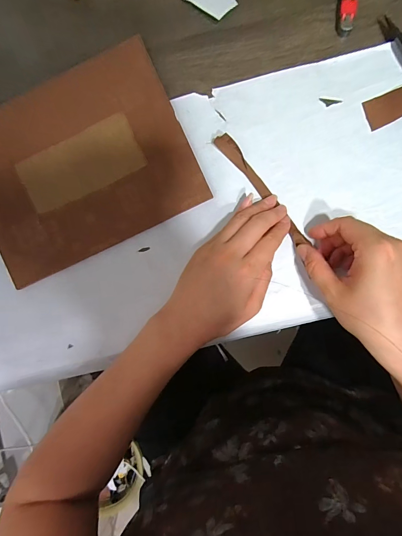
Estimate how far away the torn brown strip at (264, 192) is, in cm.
32.2
